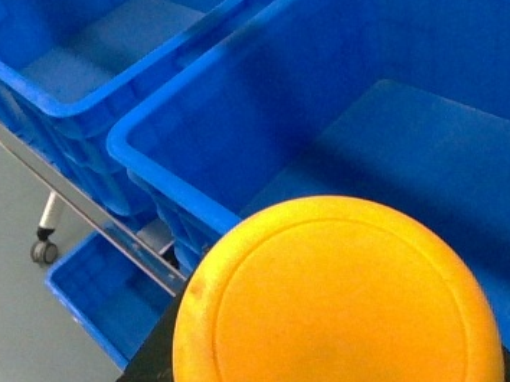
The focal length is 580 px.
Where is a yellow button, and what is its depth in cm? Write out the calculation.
Pixel: (340, 340)
Endpoints: (173, 336), (499, 336)
Span in pixels = 499 - 173 = 326 px
Real span ≈ 3.8 cm
Depth = focal length × real span / span in pixels = 580 × 3.8 / 326 = 6.8 cm
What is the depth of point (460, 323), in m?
0.066
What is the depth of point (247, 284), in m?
0.069
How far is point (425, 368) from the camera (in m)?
0.063
